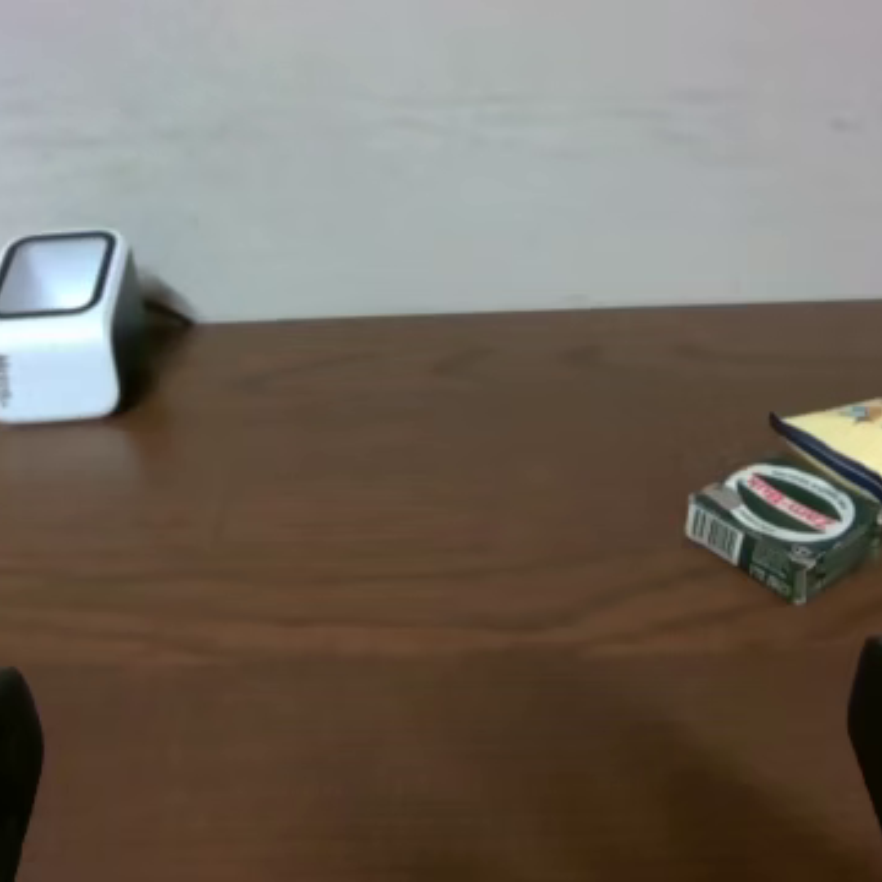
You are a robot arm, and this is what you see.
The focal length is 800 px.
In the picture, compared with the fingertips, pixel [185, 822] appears lower.
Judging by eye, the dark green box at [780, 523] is 0.349 m from the camera.
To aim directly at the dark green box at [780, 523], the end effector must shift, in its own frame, down.
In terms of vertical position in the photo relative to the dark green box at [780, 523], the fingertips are further down.
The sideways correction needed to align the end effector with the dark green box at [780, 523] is 0.154 m to the right.
